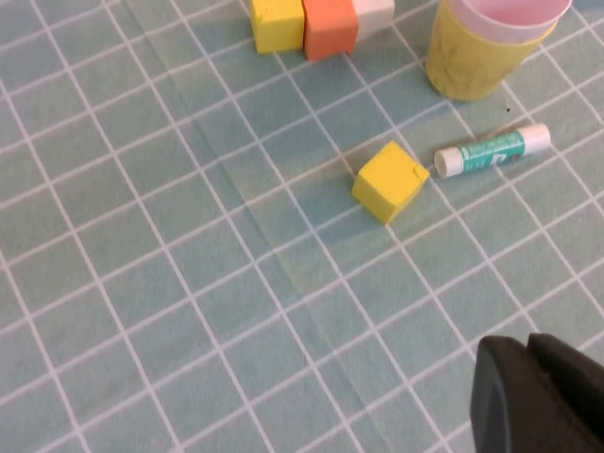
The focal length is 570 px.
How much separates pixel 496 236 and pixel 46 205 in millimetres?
314

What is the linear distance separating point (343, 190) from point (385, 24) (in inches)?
5.61

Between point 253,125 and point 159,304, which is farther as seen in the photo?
point 253,125

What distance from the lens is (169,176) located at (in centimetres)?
40.9

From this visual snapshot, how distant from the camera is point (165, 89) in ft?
1.42

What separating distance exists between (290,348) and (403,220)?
121mm

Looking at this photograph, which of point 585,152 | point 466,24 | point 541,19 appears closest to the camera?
point 466,24

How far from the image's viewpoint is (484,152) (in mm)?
409

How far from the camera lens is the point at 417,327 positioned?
38.5 cm

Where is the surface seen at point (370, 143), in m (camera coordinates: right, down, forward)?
(0.050, -0.066, 0.426)

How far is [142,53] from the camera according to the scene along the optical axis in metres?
0.44

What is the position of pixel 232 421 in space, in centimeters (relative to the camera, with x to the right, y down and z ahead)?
(-4.4, 11.8, 36.0)

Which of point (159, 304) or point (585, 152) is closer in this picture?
point (159, 304)

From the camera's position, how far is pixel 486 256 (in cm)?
40.4

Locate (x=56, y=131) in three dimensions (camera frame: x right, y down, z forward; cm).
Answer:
(-17.7, -7.3, 41.6)

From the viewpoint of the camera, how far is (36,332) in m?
0.37

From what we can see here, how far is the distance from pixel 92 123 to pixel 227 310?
0.560ft

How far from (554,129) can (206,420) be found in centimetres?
32.8

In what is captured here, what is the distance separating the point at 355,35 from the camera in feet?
1.40

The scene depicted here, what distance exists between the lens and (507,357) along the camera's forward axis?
4.01 inches

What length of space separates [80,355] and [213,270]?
0.323 feet

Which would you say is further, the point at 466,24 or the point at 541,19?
the point at 541,19

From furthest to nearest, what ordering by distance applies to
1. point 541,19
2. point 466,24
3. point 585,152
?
point 585,152 > point 541,19 > point 466,24
